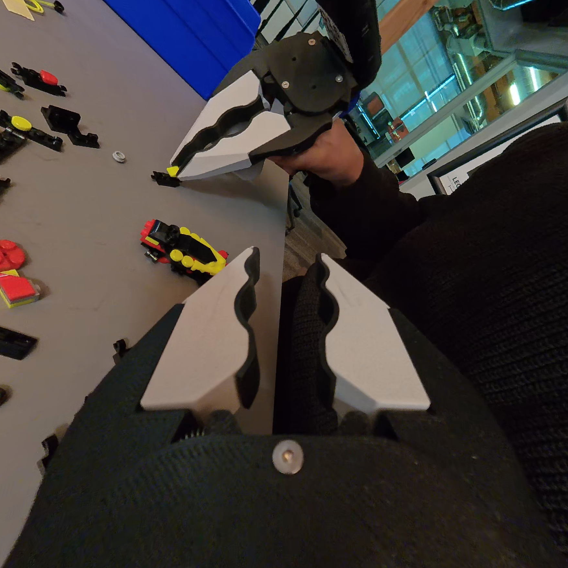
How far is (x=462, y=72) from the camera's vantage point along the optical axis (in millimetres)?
3894

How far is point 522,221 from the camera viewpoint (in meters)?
0.175

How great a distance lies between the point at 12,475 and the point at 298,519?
0.117m

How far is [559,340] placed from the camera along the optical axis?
13.4cm

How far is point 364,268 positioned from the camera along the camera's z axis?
0.325 metres

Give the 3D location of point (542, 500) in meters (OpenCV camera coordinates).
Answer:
(0.118, 0.099, 0.117)

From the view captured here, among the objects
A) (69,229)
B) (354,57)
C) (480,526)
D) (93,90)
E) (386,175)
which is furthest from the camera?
(386,175)

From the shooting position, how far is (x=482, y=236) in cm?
19.5

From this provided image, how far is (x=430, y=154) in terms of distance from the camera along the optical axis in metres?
4.220

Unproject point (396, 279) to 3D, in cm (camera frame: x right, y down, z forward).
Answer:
(11.3, -0.5, 25.6)

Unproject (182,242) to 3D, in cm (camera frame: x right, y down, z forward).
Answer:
(-6.9, -2.8, 18.0)

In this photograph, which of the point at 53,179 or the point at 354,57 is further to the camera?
the point at 354,57

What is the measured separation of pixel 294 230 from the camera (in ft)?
6.938

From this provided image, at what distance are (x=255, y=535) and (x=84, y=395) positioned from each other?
118mm

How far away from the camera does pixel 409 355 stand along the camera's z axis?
7.5 cm

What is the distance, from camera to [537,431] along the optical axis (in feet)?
0.418

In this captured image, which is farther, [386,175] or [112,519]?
[386,175]

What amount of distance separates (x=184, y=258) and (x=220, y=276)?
3.07 inches

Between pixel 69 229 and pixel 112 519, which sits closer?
pixel 112 519

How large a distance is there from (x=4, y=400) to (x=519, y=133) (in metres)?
0.942

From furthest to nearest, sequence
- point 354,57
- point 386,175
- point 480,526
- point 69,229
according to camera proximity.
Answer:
point 386,175 → point 354,57 → point 69,229 → point 480,526

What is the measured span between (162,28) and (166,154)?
0.618 ft

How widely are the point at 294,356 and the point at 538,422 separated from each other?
5.92 inches
